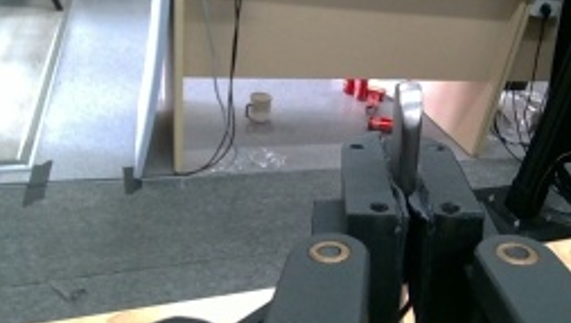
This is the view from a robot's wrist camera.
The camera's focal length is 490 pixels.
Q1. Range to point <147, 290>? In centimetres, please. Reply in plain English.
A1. Point <147, 290> lies at roughly 121.9 cm from the camera.

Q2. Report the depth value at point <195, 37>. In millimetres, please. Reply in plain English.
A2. In camera coordinates, point <195, 37> has a depth of 1408 mm.

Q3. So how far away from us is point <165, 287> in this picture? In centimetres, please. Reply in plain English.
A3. Measured from the camera, point <165, 287> is 122.6 cm away.

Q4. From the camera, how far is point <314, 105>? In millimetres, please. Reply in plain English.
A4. The depth of point <314, 105> is 2190 mm.

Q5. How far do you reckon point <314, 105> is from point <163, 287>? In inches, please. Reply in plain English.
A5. In the real scene, point <314, 105> and point <163, 287> are separated by 46.8 in, point to point.

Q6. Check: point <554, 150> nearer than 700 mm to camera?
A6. no

